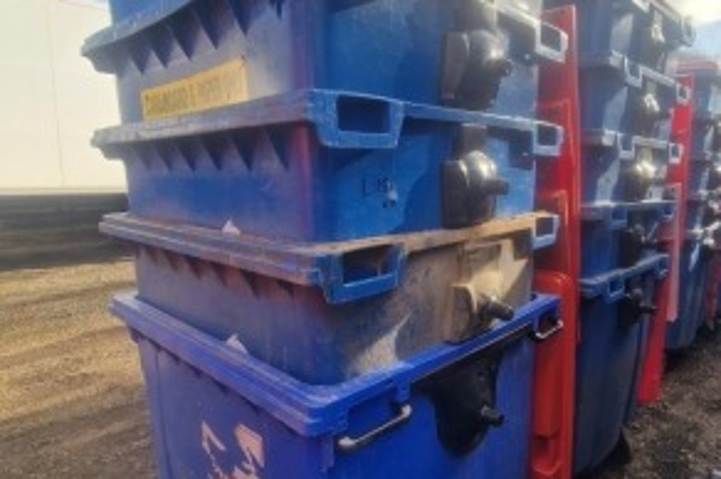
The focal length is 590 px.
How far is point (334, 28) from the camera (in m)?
1.564
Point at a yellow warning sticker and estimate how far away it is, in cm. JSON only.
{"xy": [198, 92], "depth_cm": 194.3}
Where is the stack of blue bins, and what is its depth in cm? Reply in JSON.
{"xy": [620, 181], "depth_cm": 321.3}
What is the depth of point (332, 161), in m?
1.567
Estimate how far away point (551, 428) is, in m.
2.777
